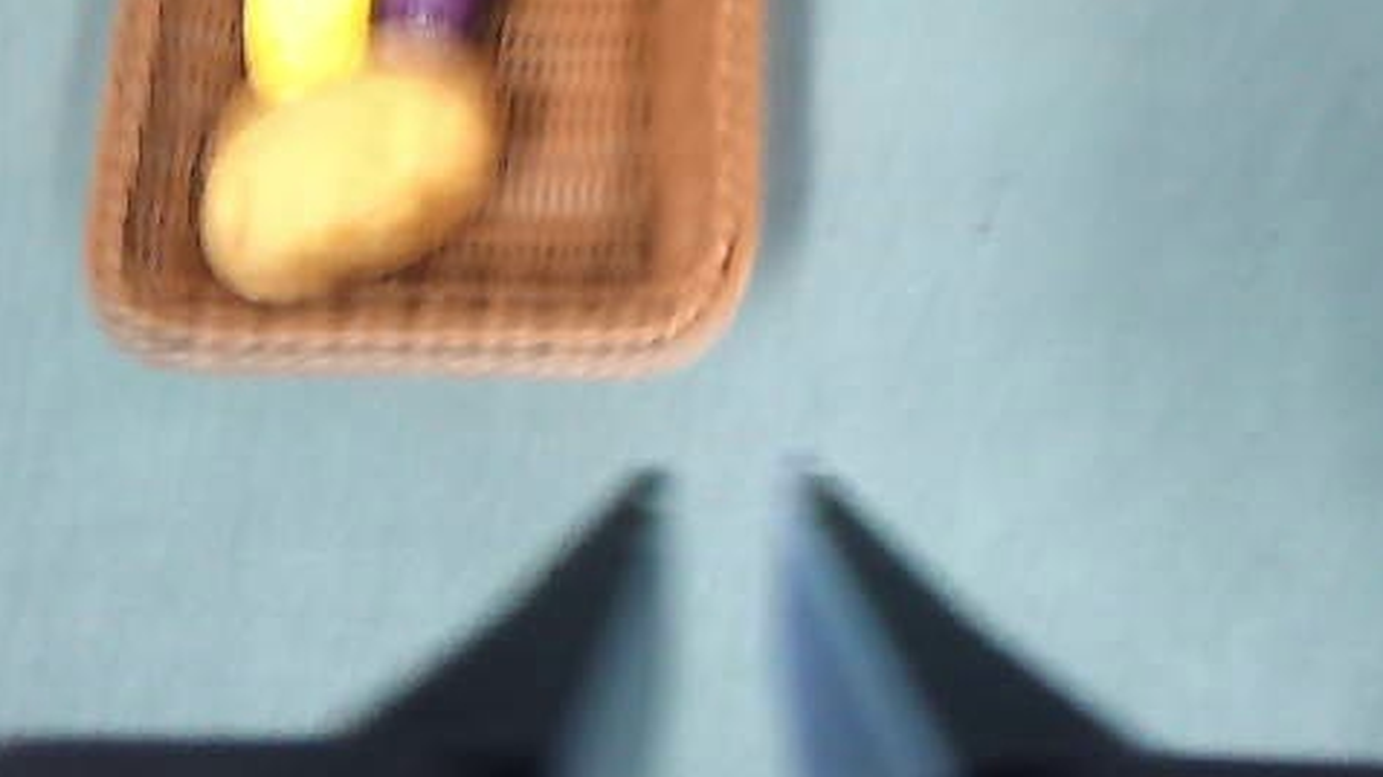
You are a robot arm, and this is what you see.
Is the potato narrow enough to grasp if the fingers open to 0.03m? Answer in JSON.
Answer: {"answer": false}
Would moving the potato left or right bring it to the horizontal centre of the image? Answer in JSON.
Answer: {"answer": "right"}
